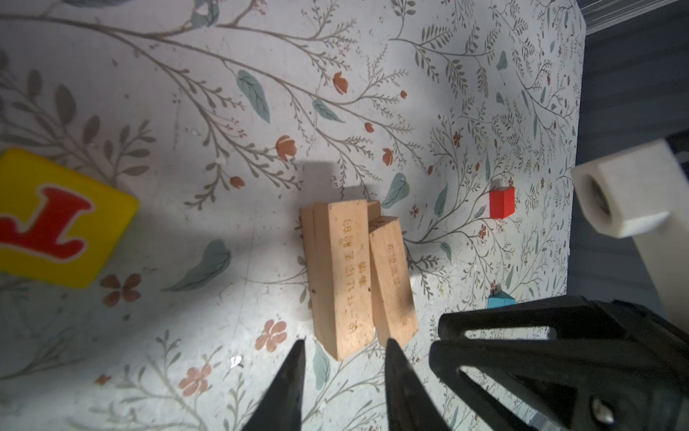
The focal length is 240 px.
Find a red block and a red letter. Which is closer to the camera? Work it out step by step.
Red block: pixel (503, 193), depth ≈ 26.7 cm
Red letter: pixel (63, 204), depth ≈ 7.0 cm
Comparison: 7.0 < 26.7
Closer to the camera: red letter
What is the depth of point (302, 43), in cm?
13.1
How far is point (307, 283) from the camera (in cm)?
14.2
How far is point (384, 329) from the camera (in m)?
0.147
